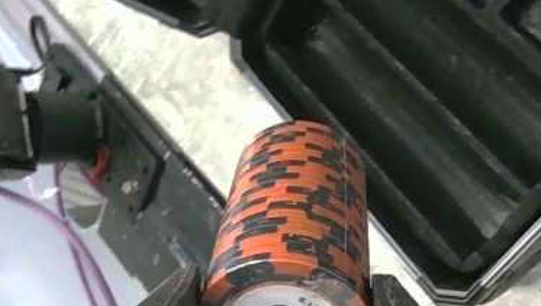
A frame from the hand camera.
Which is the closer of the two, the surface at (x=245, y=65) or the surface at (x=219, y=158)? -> surface at (x=245, y=65)
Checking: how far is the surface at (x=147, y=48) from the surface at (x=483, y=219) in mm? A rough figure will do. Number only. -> 330
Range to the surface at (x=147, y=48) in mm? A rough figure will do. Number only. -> 537
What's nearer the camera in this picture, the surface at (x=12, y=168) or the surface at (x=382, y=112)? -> surface at (x=382, y=112)
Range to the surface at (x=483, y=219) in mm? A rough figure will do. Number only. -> 311
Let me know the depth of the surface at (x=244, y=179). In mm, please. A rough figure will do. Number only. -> 168
